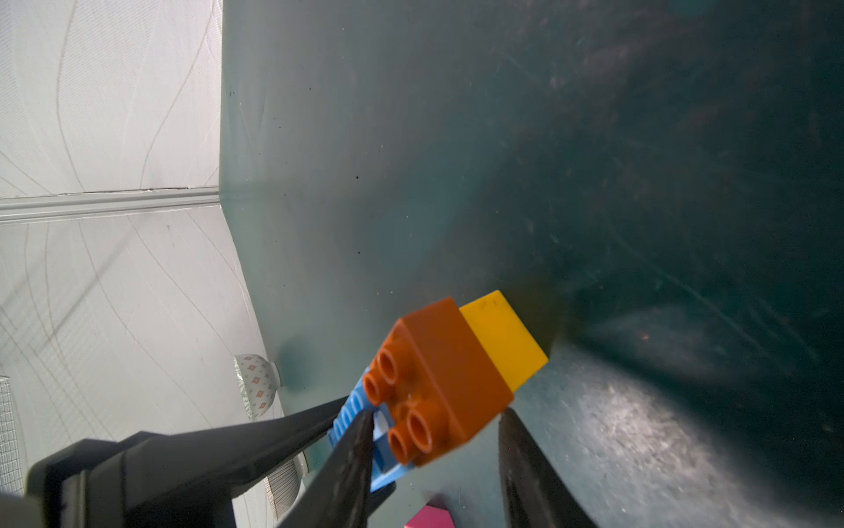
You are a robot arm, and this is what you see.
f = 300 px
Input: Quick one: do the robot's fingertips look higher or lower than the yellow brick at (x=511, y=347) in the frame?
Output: lower
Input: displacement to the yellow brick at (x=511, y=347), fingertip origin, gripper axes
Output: right 3 centimetres, up 2 centimetres, forward 2 centimetres
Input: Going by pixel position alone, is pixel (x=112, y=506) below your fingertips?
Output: yes
